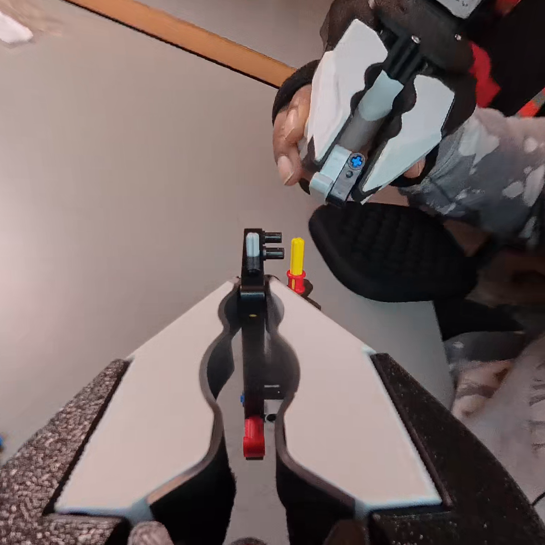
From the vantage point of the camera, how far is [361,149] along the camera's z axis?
271mm

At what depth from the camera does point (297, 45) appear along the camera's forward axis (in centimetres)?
69.9

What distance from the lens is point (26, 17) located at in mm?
488

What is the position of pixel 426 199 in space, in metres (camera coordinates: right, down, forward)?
(0.156, -0.070, 0.407)

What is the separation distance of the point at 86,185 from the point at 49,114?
0.356 feet

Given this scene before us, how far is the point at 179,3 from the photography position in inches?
24.79

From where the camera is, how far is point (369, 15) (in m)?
0.231

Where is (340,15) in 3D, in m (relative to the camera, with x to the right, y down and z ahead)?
(0.035, -0.129, 0.219)

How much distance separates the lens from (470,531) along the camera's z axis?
56mm

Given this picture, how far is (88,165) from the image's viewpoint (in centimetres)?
34.5

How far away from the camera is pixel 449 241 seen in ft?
1.430

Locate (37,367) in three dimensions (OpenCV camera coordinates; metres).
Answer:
(-0.129, 0.054, 0.204)

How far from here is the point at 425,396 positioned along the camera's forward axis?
0.082m

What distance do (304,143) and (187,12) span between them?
0.512 m
